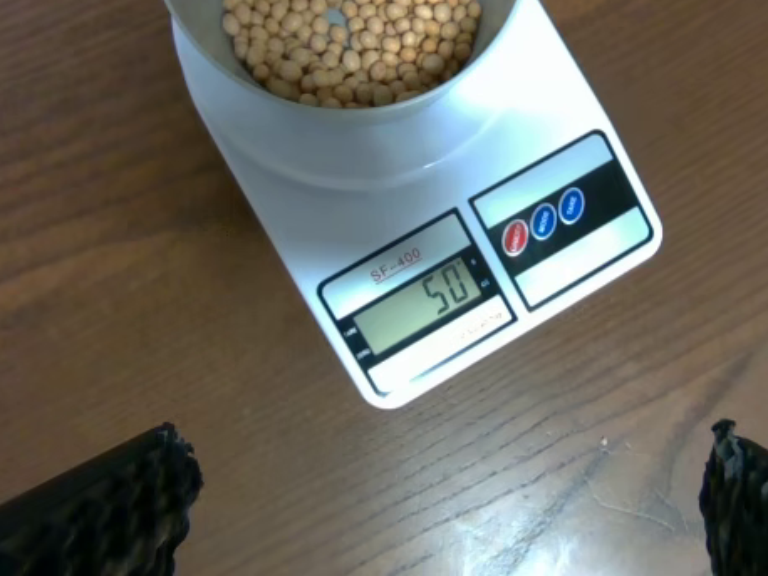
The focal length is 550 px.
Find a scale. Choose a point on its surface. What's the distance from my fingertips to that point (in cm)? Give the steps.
Where the fingertips would meet: pixel (448, 468), depth ~ 9.5 cm
Scale: pixel (451, 205), depth ~ 23.0 cm
Forward = object depth - fingertip depth = 23.0 - 9.5 = 13.5 cm
Right of the fingertips ~ 0.0 cm
Down from the fingertips ~ -6.3 cm
Distance = sqrt(forward**2 + right**2 + down**2) = sqrt(13.5**2 + 0.0**2 + (-6.3)**2) = 14.9 cm
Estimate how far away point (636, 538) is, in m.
0.247
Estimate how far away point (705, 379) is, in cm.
25.6
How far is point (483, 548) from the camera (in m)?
0.241
